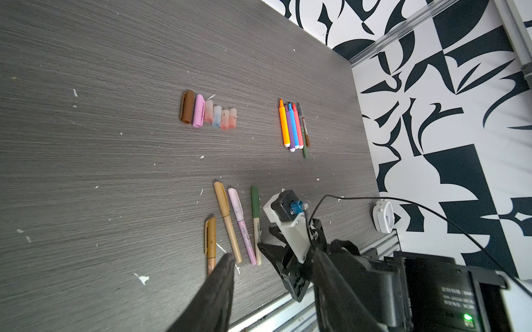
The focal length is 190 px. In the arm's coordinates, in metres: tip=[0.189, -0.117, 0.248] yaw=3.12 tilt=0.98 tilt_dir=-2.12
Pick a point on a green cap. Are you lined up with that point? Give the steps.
Green cap: at (255, 212)
Where the gripper would land if lowered straight down: (171, 241)
Error right in the image ~ 0.142 m
Error up in the image ~ 0.044 m
Image right, in the arm's axes = (cos(yaw), sin(yaw)) = (cos(3.12), sin(3.12)) = (-1.000, 0.022)
Image up, in the arm's axes = (-sin(yaw), cos(yaw)) = (-0.022, -1.000)
Move = error right * image right + error up * image up = 0.142 * (-1.000, 0.022) + 0.044 * (-0.022, -1.000) = (-0.143, -0.041) m
New position = tip + move = (0.189, -0.117) + (-0.143, -0.041) = (0.046, -0.158) m
Distance to move = sqrt((-0.143)**2 + (-0.041)**2) = 0.149 m
Lined up (within 0.02 m)? 0.149 >= 0.02, so no
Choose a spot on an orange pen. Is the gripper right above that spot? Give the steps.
Orange pen: at (281, 105)
Where the gripper would land if lowered straight down: (171, 241)
Error right in the image ~ 0.209 m
Error up in the image ~ 0.297 m
Image right, in the arm's axes = (cos(yaw), sin(yaw)) = (cos(3.12), sin(3.12)) = (-1.000, 0.022)
Image up, in the arm's axes = (-sin(yaw), cos(yaw)) = (-0.022, -1.000)
Move = error right * image right + error up * image up = 0.209 * (-1.000, 0.022) + 0.297 * (-0.022, -1.000) = (-0.216, -0.292) m
New position = tip + move = (0.189, -0.117) + (-0.216, -0.292) = (-0.027, -0.409) m
Distance to move = sqrt((-0.216)**2 + (-0.292)**2) = 0.363 m
Lined up (within 0.02 m)? 0.363 >= 0.02, so no
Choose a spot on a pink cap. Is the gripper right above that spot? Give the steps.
Pink cap: at (200, 101)
Where the gripper would land if lowered straight down: (171, 241)
Error right in the image ~ 0.010 m
Error up in the image ~ 0.222 m
Image right, in the arm's axes = (cos(yaw), sin(yaw)) = (cos(3.12), sin(3.12)) = (-1.000, 0.022)
Image up, in the arm's axes = (-sin(yaw), cos(yaw)) = (-0.022, -1.000)
Move = error right * image right + error up * image up = 0.010 * (-1.000, 0.022) + 0.222 * (-0.022, -1.000) = (-0.015, -0.222) m
New position = tip + move = (0.189, -0.117) + (-0.015, -0.222) = (0.174, -0.339) m
Distance to move = sqrt((-0.015)**2 + (-0.222)**2) = 0.223 m
Lined up (within 0.02 m)? 0.223 >= 0.02, so no
